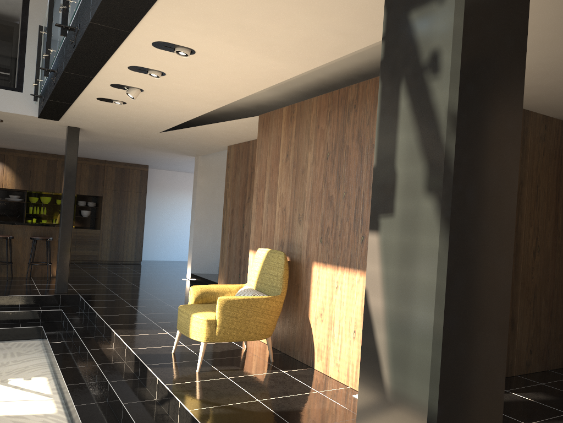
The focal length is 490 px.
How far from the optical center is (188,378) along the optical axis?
4.19 m

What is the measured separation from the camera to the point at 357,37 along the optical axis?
3.36m

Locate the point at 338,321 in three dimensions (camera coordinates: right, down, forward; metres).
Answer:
(0.52, 0.94, 4.43)

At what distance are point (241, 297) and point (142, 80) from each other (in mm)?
2345

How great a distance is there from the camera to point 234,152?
8.53 metres

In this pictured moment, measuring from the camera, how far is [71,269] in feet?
36.0

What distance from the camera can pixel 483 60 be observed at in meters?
0.76

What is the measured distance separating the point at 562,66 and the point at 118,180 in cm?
1135

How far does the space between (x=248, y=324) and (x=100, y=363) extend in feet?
5.54

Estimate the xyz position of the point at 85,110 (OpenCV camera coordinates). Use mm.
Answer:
(-2614, -1434, 6501)

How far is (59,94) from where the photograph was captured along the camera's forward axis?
561 centimetres

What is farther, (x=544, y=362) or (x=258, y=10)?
(x=544, y=362)

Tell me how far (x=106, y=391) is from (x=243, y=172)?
445 centimetres

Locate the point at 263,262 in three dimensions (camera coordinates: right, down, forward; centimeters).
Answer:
(-19, 47, 512)

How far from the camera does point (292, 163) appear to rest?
5286 millimetres

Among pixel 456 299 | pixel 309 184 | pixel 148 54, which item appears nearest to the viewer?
pixel 456 299

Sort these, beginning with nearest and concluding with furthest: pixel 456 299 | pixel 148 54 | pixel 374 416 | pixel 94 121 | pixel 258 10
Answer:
1. pixel 456 299
2. pixel 374 416
3. pixel 258 10
4. pixel 148 54
5. pixel 94 121

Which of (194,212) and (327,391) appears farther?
(194,212)

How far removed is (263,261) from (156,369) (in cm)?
151

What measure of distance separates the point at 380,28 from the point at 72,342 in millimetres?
5442

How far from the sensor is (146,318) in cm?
643

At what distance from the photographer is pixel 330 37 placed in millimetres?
3399
